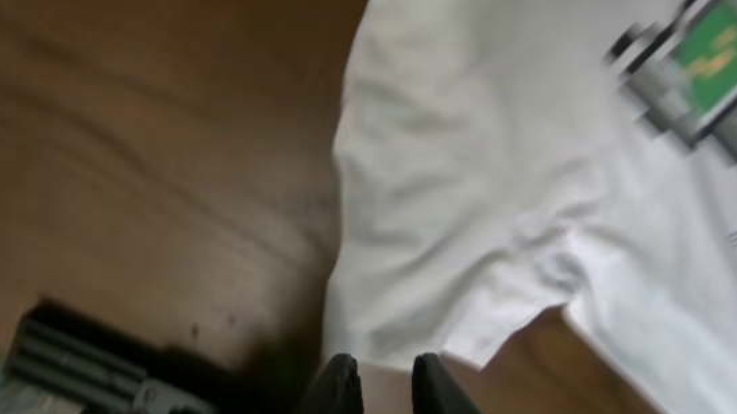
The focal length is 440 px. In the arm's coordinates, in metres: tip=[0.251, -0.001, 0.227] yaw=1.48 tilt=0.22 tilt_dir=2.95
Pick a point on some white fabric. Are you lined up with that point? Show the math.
White fabric: at (525, 211)
Going straight down, the gripper lands at: (379, 190)
Gap right in the picture ~ 0.111 m
Gap up in the picture ~ -0.015 m
Picture right, in the arm's axes = (cos(yaw), sin(yaw)) = (cos(1.48), sin(1.48)) = (0.091, 0.996)
Picture up, in the arm's axes = (-sin(yaw), cos(yaw)) = (-0.996, 0.091)
Move = gap right * picture right + gap up * picture up = 0.111 * (0.091, 0.996) + (-0.015) * (-0.996, 0.091) = (0.025, 0.109) m
Goal = tip + move = (0.251, -0.001) + (0.025, 0.109) = (0.276, 0.108) m
Distance to move = sqrt(0.025**2 + 0.109**2) = 0.112 m
Lined up (within 0.02 m)? 0.112 >= 0.02, so no
